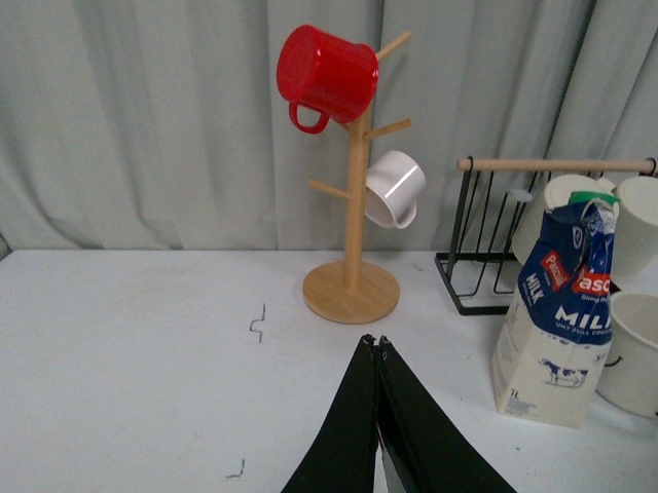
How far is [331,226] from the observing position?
23.50 inches

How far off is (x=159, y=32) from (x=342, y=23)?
19.5 centimetres

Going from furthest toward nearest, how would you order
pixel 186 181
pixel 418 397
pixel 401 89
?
pixel 186 181 > pixel 401 89 > pixel 418 397

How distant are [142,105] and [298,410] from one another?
39.2 cm

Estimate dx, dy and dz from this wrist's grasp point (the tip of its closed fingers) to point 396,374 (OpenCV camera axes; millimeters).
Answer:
(5, 3, -19)

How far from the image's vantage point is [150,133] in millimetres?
506

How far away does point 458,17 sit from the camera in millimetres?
434

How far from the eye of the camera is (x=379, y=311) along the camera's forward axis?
1.612 feet

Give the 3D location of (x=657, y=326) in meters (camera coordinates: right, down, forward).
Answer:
(0.335, 0.075, 0.414)

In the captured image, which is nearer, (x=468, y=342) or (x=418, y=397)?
(x=418, y=397)

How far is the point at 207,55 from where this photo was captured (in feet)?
1.481

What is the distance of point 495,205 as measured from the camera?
55.6 centimetres

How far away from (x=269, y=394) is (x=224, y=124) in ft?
1.047

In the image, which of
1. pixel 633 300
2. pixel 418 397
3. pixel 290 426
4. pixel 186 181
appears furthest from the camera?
pixel 186 181

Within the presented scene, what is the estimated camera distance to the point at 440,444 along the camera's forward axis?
6.6cm

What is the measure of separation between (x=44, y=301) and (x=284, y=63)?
1.380 ft

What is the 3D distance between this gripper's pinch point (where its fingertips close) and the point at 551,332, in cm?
27.2

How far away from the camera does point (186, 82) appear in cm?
46.2

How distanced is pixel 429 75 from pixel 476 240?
246mm

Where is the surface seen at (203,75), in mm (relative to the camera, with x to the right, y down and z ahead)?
(-142, -201, 462)

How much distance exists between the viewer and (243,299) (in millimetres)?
525

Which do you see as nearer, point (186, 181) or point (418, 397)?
point (418, 397)

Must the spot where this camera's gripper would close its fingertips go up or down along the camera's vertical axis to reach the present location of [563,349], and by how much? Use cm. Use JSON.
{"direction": "down", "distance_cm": 5.4}

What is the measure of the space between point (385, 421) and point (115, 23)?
0.514 meters

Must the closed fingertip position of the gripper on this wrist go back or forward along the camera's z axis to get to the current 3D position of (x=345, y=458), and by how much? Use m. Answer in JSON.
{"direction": "back", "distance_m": 0.039}

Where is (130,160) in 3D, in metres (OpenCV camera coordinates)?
(-0.255, -0.119, 0.524)
